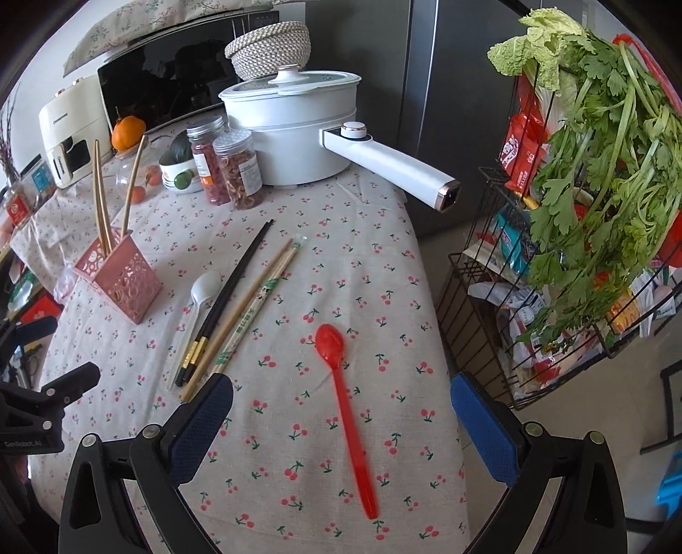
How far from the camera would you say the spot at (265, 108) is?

27.5 cm

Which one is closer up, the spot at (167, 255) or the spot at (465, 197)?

The spot at (167, 255)

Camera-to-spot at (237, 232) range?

34.6 cm

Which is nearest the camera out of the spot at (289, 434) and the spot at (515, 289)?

The spot at (289, 434)

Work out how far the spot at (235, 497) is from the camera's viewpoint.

16.0 cm

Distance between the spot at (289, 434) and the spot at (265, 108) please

38.5 cm

